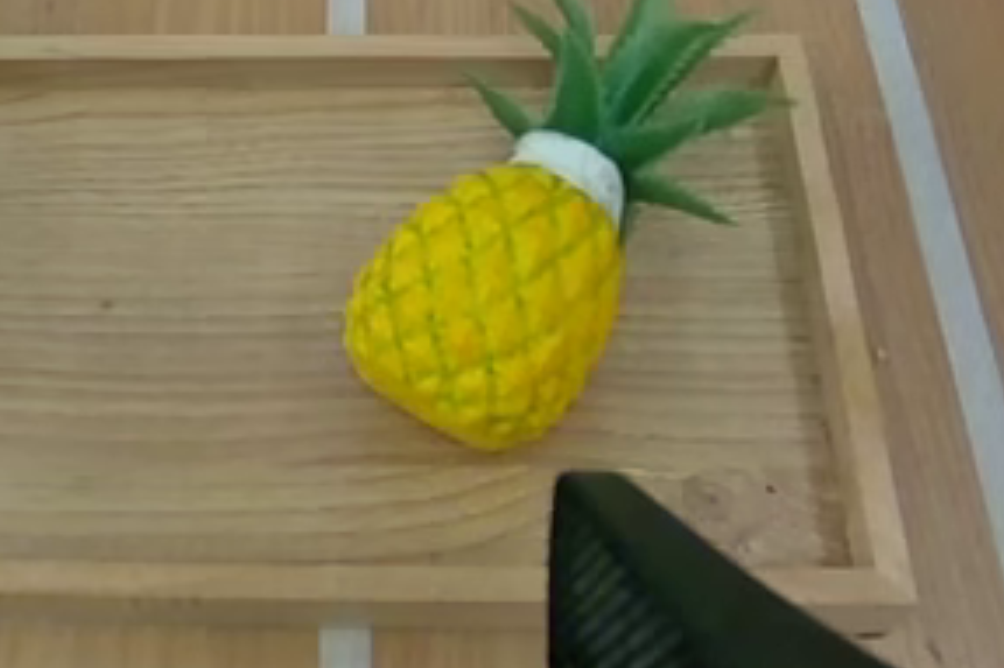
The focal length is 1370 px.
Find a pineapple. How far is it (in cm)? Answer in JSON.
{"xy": [484, 306], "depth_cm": 29.9}
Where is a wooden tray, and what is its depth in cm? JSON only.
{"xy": [89, 407], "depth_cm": 35.0}
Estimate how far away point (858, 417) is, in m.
0.323
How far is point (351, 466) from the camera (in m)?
0.339
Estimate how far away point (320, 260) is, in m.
0.369
